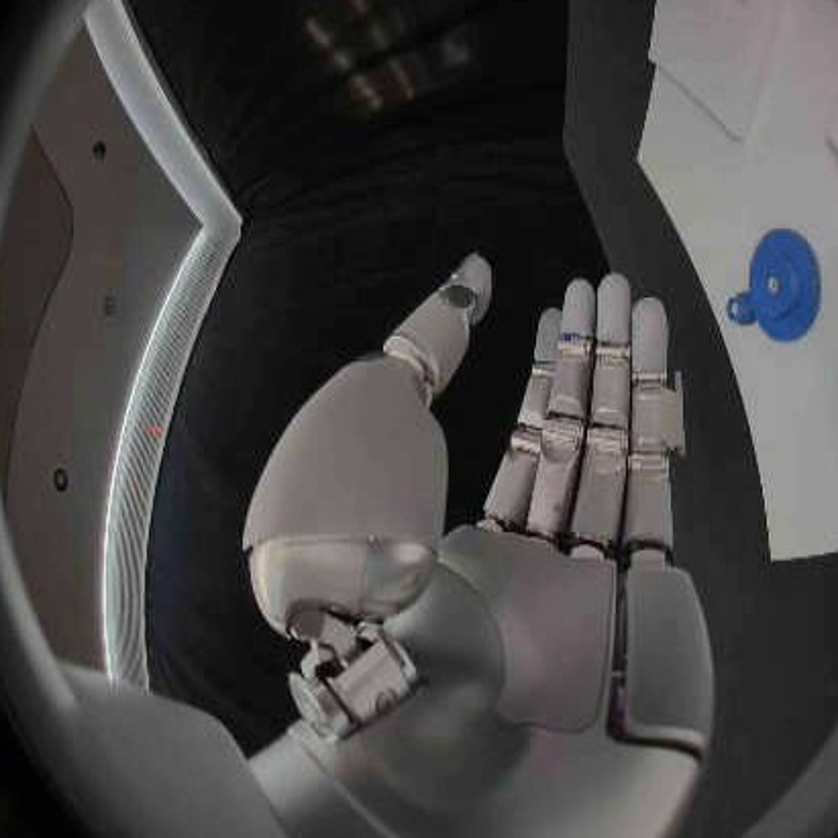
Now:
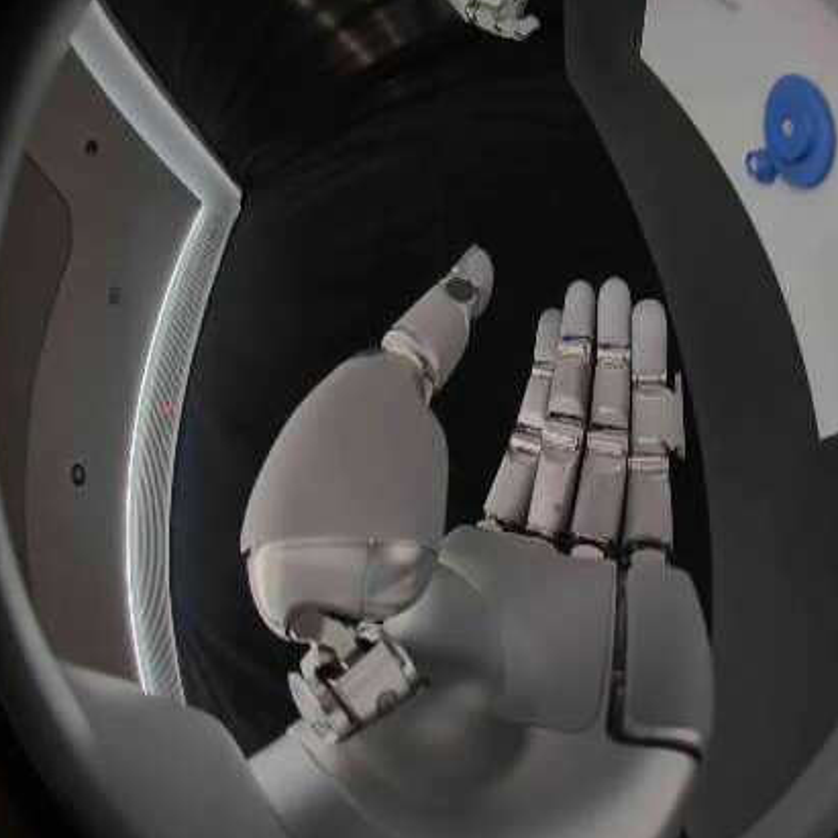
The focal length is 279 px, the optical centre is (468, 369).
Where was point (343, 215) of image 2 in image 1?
[340, 262]
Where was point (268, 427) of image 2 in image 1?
[252, 464]
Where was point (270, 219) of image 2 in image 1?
[268, 252]
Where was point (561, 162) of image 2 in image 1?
[555, 234]
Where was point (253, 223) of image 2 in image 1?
[252, 252]
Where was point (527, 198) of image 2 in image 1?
[519, 269]
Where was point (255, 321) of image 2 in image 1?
[247, 354]
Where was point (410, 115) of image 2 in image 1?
[413, 169]
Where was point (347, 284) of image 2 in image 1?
[340, 334]
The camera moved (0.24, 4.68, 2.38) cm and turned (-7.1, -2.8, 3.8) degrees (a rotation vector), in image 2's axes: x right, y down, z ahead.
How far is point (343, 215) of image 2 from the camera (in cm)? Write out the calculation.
Same point in image 1: (340, 262)
Lens distortion: too large to triangulate
Estimated depth ~ 87.0 cm
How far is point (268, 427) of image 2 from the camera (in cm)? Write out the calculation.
Same point in image 1: (252, 464)
Lens distortion: too large to triangulate
Estimated depth ~ 73.5 cm
